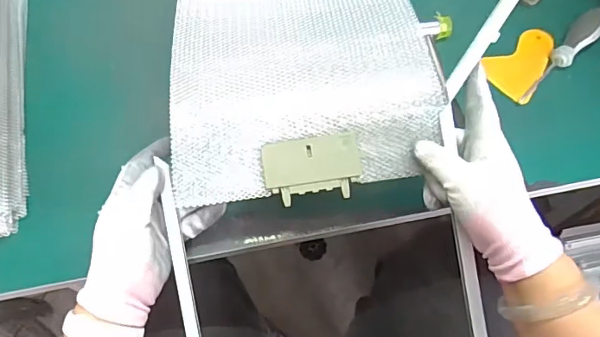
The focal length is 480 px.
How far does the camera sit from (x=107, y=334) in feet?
1.244

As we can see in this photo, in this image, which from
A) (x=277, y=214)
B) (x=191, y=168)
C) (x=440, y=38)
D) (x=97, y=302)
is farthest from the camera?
(x=440, y=38)

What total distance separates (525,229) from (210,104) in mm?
290

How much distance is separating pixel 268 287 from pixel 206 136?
2.547 feet

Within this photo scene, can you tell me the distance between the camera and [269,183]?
0.427m

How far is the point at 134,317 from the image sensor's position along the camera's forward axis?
0.400 meters

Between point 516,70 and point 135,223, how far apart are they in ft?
1.488

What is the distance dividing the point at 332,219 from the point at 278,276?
0.692 m

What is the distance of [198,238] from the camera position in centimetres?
47.7

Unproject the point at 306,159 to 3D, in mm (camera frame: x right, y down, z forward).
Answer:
(5, -8, 432)

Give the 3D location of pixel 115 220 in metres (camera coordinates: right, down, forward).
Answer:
(-0.157, 0.044, 0.399)

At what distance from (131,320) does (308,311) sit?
806 millimetres

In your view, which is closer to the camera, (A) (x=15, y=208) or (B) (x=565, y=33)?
(A) (x=15, y=208)

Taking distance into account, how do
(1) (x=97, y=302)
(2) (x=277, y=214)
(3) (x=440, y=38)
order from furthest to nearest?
(3) (x=440, y=38)
(2) (x=277, y=214)
(1) (x=97, y=302)

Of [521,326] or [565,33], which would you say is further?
[565,33]

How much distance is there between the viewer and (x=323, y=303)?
1.167 metres

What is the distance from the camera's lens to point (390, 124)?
44.3cm

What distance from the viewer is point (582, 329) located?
0.375m

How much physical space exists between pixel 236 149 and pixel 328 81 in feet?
0.353

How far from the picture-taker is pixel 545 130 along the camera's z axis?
0.672 m

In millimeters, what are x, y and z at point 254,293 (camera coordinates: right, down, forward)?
(-110, 296, 1146)

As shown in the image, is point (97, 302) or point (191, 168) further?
point (191, 168)

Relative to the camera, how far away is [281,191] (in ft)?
1.402
